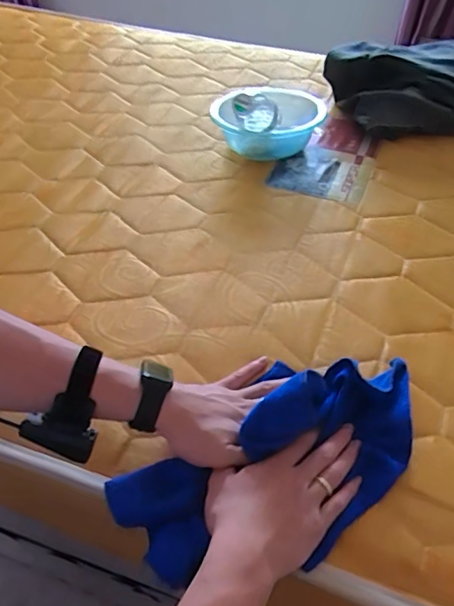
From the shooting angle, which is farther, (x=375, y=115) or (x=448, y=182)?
(x=375, y=115)

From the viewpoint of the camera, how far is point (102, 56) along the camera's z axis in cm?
130.2

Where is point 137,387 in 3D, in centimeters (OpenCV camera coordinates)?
(-8.3, 8.0, 47.1)

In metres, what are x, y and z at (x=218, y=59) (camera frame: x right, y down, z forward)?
(-0.019, -0.604, 1.299)

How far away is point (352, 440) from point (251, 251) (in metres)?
0.330

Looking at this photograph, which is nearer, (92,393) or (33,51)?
(92,393)

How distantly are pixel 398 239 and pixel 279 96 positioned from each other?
44.6cm

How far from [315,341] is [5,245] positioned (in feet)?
1.557

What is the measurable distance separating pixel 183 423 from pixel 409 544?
234mm

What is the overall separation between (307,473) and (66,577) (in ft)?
2.472

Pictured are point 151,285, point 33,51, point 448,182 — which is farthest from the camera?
point 33,51

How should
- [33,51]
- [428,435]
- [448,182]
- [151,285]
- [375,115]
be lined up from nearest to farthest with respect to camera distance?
[428,435] < [151,285] < [448,182] < [375,115] < [33,51]

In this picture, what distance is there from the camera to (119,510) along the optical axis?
466mm

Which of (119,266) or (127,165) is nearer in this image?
(119,266)

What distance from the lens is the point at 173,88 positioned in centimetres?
118.9

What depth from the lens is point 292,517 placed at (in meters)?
0.444

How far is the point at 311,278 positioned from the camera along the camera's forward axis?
69.1 centimetres

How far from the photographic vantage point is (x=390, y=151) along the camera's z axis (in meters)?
0.925

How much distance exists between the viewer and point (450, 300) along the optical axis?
0.655 m

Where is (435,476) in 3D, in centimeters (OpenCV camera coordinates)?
(20.3, 16.9, 48.2)

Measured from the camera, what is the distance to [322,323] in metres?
0.632

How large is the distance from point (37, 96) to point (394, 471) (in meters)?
1.046

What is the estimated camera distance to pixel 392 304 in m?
0.647
